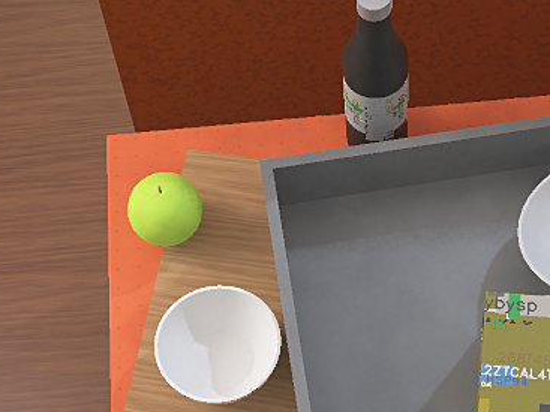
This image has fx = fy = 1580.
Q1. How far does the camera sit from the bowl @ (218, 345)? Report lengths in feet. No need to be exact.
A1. 5

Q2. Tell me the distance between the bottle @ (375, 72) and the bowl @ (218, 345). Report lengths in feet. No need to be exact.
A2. 1

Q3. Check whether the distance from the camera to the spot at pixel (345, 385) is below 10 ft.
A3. yep

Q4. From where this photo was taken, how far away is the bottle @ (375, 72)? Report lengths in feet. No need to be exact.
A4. 5

